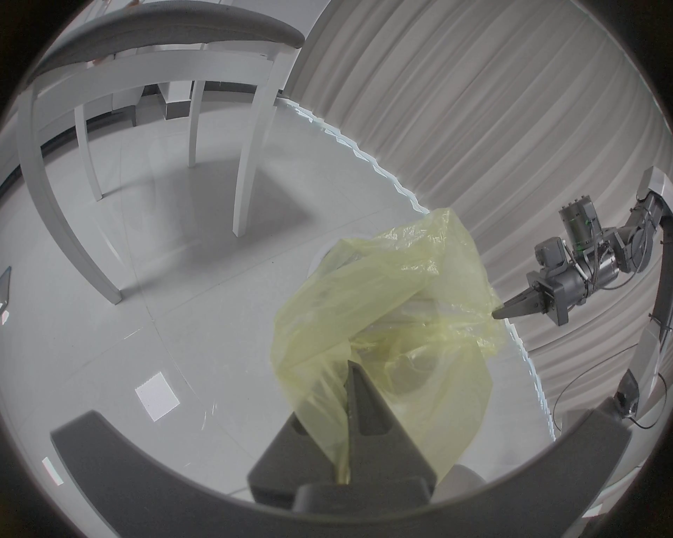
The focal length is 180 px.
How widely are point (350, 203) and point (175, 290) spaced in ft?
2.360

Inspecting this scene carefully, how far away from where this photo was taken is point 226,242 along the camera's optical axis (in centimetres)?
41.6

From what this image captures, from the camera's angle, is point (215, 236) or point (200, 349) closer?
point (200, 349)

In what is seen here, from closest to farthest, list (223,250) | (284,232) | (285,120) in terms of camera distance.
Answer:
1. (223,250)
2. (284,232)
3. (285,120)

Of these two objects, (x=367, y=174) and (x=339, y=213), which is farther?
(x=367, y=174)

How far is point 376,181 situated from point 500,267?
1.079 metres

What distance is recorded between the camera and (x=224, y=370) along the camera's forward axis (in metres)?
0.279

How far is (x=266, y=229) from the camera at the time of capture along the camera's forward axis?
1.635ft

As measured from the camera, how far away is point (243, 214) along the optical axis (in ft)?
1.283

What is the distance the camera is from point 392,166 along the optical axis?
1.240 m

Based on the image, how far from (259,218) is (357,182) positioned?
0.668 meters

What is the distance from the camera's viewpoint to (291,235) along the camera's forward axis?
53.0 cm

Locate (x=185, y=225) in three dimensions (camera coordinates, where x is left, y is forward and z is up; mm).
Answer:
(398, 379, 117)

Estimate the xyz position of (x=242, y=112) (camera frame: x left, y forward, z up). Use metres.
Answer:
(0.634, 0.880, 1.049)

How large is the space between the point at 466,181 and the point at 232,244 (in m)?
1.347

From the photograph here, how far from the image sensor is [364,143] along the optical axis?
1.261m

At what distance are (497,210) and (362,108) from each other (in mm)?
1249

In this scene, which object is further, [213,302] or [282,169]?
[282,169]

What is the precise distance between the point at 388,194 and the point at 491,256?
862mm

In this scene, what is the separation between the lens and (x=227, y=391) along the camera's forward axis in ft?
0.859

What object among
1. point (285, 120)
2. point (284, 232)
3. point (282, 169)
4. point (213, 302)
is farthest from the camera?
point (285, 120)

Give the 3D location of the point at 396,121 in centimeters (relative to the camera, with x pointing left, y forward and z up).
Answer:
(-43.0, 106.0, 108.5)

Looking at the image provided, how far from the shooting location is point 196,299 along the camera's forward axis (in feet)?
1.040
